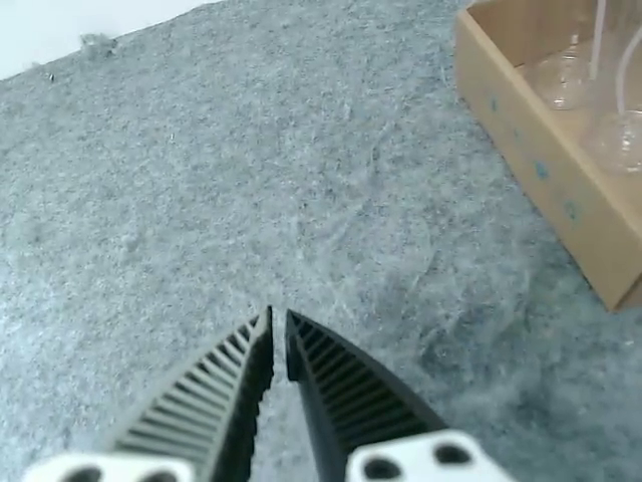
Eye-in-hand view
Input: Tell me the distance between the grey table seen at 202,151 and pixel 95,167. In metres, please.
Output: 0.09 meters
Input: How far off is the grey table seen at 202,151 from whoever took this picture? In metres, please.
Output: 0.31 meters
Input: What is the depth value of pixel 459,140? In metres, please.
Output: 0.26 meters
